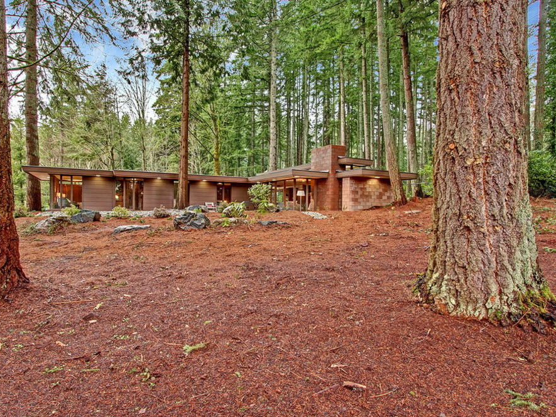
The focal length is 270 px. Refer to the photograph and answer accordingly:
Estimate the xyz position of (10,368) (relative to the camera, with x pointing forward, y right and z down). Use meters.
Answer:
(1.52, -1.56, 0.93)

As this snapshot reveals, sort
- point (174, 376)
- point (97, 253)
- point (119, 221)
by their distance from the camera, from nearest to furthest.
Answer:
point (174, 376)
point (97, 253)
point (119, 221)

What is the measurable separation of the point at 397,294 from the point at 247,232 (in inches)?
176

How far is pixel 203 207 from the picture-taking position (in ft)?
42.1

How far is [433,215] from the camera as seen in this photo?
226cm

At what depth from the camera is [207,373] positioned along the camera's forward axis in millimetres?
1502

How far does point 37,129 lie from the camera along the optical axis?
10.8 metres

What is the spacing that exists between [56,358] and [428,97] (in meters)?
29.4

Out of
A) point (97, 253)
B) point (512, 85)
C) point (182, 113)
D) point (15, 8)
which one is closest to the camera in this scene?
point (512, 85)

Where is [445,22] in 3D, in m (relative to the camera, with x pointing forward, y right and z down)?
(2.22, 1.31, -1.46)

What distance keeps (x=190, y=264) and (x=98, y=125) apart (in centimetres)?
2113

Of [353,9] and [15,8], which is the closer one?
[15,8]

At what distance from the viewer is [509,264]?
1.94 m

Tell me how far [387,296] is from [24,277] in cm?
354

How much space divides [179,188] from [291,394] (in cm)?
1294

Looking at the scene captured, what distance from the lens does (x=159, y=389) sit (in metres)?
1.38

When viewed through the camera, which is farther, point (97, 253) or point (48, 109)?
point (48, 109)

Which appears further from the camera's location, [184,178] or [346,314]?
[184,178]

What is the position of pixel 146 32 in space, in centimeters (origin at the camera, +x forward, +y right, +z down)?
(1115, -550, -733)

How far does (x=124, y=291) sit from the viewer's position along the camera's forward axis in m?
2.79

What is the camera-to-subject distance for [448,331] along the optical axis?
1.87 metres

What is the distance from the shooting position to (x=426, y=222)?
8.00 metres

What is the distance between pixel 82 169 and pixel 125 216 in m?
8.52
